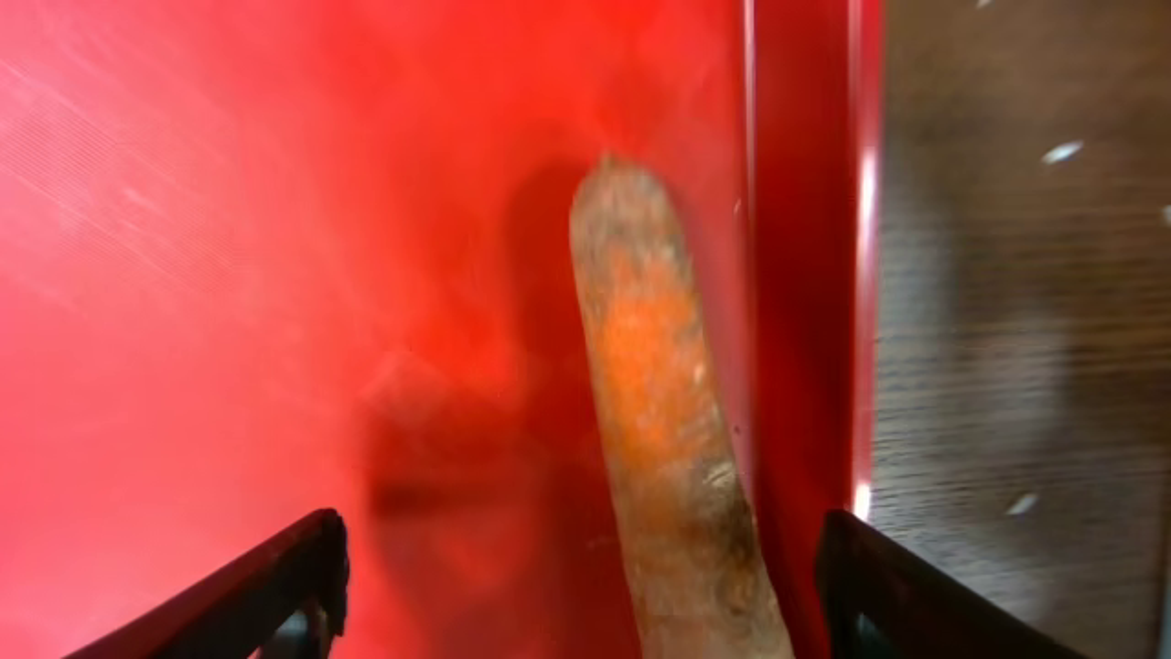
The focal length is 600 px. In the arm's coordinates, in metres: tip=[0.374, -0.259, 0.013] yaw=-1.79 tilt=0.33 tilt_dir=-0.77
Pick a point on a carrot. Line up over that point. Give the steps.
Carrot: pixel (668, 456)
Going straight down, the gripper lands at: (564, 492)
Gap right in the image ≈ 0.013 m
Gap up in the image ≈ 0.014 m
Image right, in the arm's axes = (cos(yaw), sin(yaw)) = (cos(-1.79), sin(-1.79)) = (-0.217, -0.976)
Image up, in the arm's axes = (-sin(yaw), cos(yaw)) = (0.976, -0.217)
Move = gap right * image right + gap up * image up = 0.013 * (-0.217, -0.976) + 0.014 * (0.976, -0.217) = (0.011, -0.016) m
Goal = tip + move = (0.374, -0.259) + (0.011, -0.016) = (0.385, -0.275) m
Length of the move = sqrt(0.011^2 + (-0.016)^2) = 0.019 m
Lined up before the move (within 0.02 m)? 0.019 < 0.02, so yes
